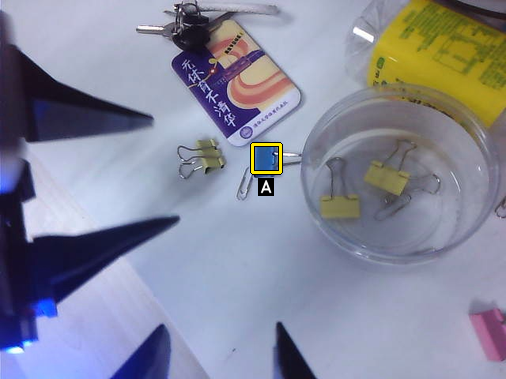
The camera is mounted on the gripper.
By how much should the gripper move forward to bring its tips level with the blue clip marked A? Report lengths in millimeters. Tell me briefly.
About 179 mm along the axis.
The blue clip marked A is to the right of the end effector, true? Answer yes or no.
Yes.
